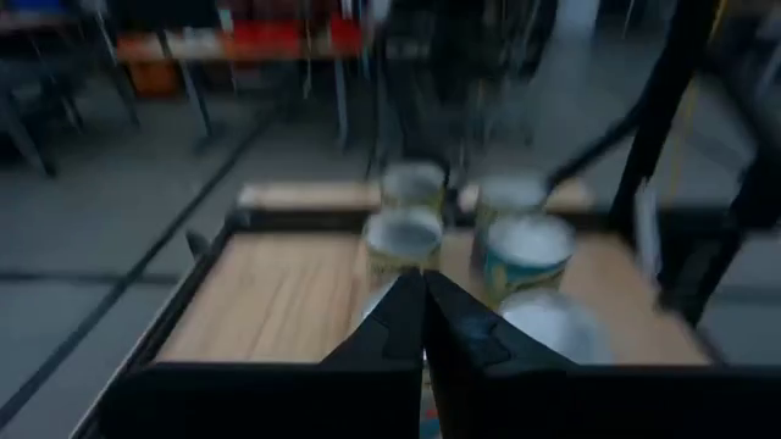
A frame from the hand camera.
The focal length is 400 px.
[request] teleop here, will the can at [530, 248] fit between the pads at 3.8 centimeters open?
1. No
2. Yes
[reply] 1
